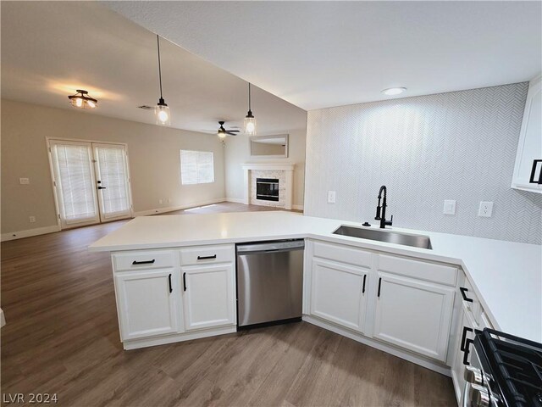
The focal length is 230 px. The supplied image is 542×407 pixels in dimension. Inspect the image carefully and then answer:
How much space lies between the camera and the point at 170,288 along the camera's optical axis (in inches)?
69.6

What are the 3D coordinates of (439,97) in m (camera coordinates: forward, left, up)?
(1.96, -1.44, 0.90)

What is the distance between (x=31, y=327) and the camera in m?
2.08

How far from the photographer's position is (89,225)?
5.42 m

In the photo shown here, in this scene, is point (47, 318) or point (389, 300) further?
point (47, 318)

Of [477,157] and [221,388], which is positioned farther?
[477,157]

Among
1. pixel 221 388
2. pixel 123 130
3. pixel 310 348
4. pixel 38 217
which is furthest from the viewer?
pixel 123 130

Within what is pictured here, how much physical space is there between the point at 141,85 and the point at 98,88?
726mm

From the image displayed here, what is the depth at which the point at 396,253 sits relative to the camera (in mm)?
1659

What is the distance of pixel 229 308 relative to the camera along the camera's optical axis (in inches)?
76.7

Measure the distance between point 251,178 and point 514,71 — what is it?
716cm

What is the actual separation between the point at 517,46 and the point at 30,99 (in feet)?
20.9

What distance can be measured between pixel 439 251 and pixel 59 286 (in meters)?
3.95

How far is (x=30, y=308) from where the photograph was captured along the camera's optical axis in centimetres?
235

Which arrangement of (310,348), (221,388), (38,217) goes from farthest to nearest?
(38,217) > (310,348) > (221,388)

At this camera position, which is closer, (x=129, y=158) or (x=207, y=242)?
(x=207, y=242)

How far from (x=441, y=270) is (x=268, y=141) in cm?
694

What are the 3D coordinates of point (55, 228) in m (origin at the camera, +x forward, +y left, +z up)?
(4.89, 4.58, -0.53)

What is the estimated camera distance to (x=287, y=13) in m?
1.03

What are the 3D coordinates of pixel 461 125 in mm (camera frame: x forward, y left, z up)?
(1906, -1581, 641)

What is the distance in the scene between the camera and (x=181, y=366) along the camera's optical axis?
1690mm

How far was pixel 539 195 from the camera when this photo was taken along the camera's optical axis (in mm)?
1679

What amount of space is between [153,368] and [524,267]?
2493 mm
